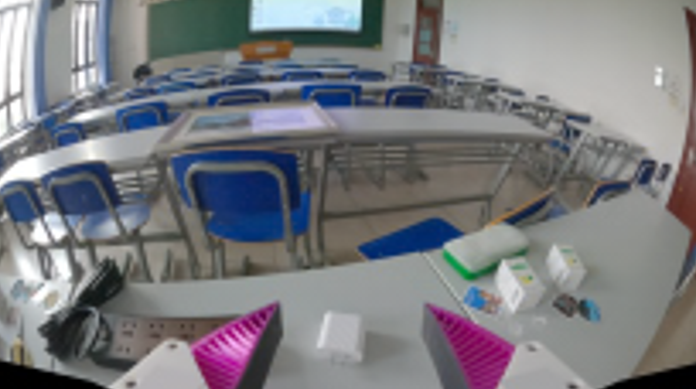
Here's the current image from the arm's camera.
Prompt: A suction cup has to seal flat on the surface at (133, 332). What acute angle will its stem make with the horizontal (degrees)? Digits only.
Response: 84

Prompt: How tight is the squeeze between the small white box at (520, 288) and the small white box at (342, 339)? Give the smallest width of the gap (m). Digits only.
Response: 0.212

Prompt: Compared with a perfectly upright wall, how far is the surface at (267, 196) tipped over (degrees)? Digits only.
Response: 7

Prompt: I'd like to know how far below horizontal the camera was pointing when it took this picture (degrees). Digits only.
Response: 29

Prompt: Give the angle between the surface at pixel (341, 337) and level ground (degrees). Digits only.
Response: 11

